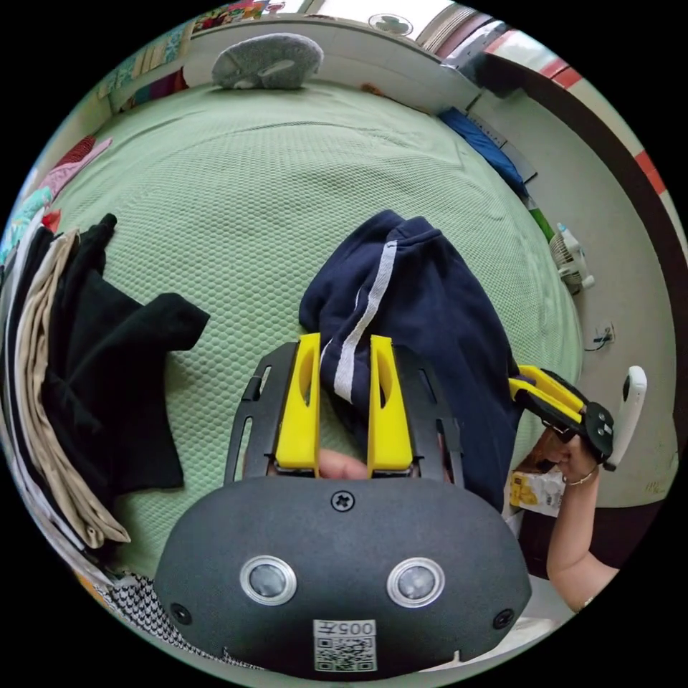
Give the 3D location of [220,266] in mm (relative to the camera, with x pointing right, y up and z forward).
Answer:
(-125, 82, 167)

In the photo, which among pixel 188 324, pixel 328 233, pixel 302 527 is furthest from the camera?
pixel 328 233

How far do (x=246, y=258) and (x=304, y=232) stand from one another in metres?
0.072

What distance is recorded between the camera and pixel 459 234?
0.944 ft

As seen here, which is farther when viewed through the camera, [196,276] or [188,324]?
[196,276]

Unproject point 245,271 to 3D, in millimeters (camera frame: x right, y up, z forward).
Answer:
(-99, 77, 175)

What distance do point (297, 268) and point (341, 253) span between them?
0.164ft

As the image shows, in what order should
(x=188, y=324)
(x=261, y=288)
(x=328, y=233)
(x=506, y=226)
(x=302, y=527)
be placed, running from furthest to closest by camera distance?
(x=506, y=226) > (x=328, y=233) > (x=261, y=288) > (x=188, y=324) > (x=302, y=527)

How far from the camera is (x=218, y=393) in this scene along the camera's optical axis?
15.3 cm

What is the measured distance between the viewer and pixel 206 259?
6.39 inches

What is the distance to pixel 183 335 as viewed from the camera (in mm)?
119

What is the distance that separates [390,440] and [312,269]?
18.2 centimetres

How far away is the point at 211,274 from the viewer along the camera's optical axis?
163 millimetres

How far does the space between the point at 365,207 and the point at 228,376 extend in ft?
0.884

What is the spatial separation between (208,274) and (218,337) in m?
0.067

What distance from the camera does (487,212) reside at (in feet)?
1.185

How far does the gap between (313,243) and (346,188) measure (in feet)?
0.394

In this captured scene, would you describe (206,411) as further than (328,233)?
No

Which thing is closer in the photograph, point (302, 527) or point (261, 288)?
point (302, 527)

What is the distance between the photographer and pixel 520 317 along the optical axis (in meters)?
0.296

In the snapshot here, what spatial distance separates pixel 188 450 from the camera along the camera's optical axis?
0.448 ft

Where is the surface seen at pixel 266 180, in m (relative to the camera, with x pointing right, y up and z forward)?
(-0.104, 0.222, 0.196)

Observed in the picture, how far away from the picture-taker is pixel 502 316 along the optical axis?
278mm
